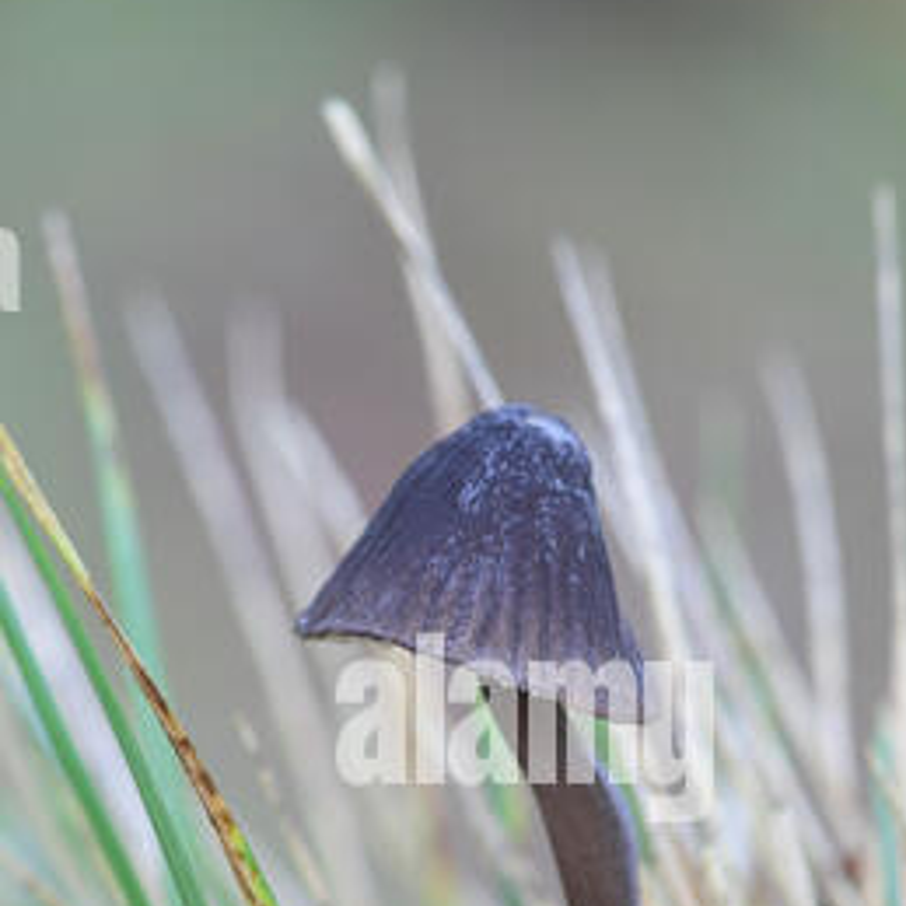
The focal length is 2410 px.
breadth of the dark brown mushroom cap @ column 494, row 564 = 2 centimeters
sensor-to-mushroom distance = 16 centimeters
